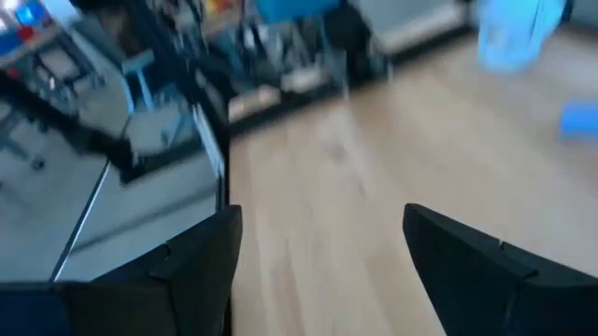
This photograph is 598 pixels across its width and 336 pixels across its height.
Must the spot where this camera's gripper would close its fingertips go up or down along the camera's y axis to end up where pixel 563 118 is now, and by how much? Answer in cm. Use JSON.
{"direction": "up", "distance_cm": 8.3}

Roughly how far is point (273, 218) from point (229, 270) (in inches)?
16.41

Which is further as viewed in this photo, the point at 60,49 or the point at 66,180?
the point at 60,49

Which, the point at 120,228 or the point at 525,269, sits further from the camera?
the point at 120,228

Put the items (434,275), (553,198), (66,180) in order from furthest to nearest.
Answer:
(66,180) > (553,198) > (434,275)

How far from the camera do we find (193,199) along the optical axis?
2.00 m

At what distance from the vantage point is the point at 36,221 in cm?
259.1

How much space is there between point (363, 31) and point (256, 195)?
396mm

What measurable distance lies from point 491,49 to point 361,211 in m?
0.44

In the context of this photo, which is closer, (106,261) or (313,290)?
(313,290)

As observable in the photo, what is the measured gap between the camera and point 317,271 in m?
0.41

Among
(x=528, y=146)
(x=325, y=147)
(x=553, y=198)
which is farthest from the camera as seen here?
(x=325, y=147)

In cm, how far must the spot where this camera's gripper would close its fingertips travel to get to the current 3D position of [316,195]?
39.9

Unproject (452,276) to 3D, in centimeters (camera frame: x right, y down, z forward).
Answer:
(4.0, 2.9, 7.9)

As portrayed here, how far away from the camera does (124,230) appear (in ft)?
6.69

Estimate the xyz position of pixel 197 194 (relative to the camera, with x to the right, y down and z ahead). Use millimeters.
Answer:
(-668, 190, 2019)

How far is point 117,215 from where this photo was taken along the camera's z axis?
7.267 feet

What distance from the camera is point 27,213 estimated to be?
2.77 meters

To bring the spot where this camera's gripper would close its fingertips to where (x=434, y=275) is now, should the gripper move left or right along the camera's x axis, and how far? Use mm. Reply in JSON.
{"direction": "right", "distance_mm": 29}

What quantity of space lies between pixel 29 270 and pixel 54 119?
7.114 feet

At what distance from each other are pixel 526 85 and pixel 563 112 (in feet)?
0.39

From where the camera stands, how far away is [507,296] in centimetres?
6.1

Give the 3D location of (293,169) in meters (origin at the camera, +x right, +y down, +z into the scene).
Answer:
(-0.008, 0.006, 0.574)

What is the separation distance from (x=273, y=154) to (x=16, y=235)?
10.079 ft

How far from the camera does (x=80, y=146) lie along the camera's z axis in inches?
26.62

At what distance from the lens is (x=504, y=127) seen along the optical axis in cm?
46.7

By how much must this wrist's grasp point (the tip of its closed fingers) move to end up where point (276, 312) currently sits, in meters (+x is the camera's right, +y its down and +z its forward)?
(-0.039, 0.169, 0.279)
